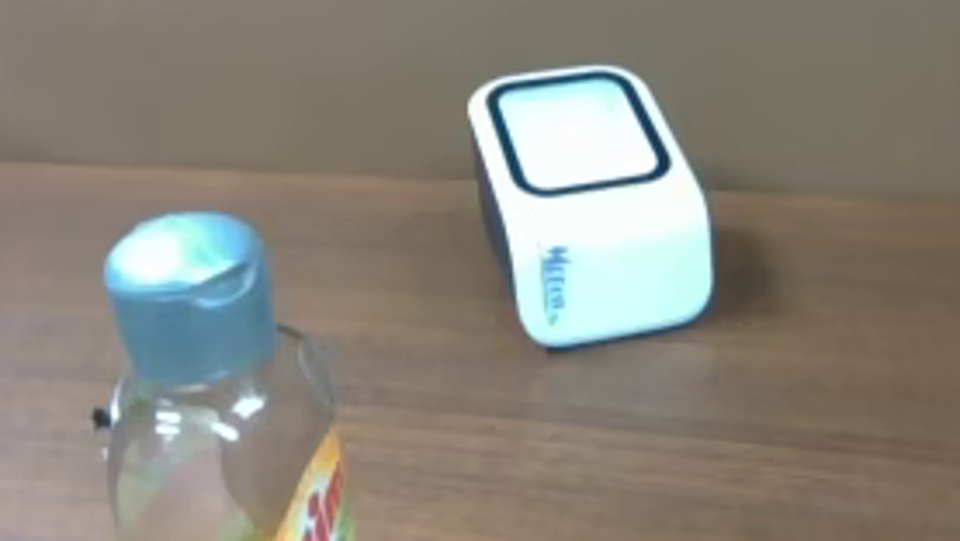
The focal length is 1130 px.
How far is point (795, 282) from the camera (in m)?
0.54
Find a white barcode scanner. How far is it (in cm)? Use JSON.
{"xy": [594, 202], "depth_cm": 48.3}
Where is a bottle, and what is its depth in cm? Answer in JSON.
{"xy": [227, 456], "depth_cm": 22.6}
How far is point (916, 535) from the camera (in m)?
0.38
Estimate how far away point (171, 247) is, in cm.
22.1
